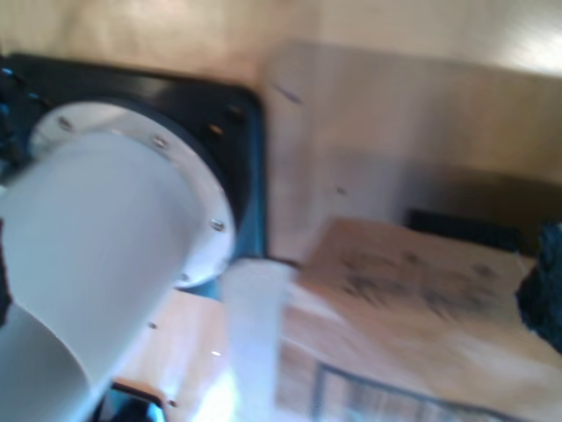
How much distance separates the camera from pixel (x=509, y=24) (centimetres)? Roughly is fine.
The camera is 19 cm from pixel (x=509, y=24).
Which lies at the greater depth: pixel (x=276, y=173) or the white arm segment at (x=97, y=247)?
That's pixel (x=276, y=173).
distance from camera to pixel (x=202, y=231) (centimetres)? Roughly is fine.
Somewhere near 28 cm.
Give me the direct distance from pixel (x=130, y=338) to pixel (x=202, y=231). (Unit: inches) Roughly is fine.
roughly 3 in
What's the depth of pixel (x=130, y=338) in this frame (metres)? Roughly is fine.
I'd estimate 0.23 m.
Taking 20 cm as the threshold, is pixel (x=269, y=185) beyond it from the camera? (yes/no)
yes
